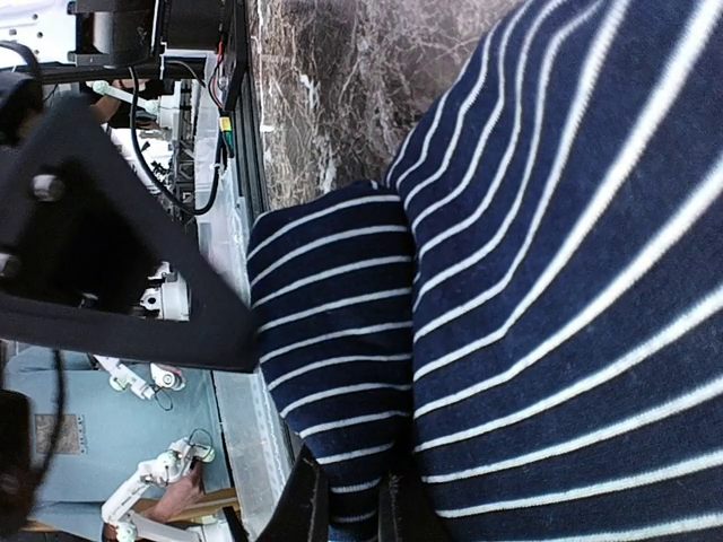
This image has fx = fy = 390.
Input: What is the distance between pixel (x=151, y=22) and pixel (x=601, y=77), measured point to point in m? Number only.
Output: 0.380
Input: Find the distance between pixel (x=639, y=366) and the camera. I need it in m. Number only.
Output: 0.035
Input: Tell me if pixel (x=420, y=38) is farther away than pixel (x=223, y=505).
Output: no
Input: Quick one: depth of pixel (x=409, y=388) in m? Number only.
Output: 0.076
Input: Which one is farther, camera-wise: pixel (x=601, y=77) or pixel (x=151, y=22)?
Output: pixel (x=151, y=22)
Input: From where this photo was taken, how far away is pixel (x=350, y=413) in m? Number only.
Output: 0.072
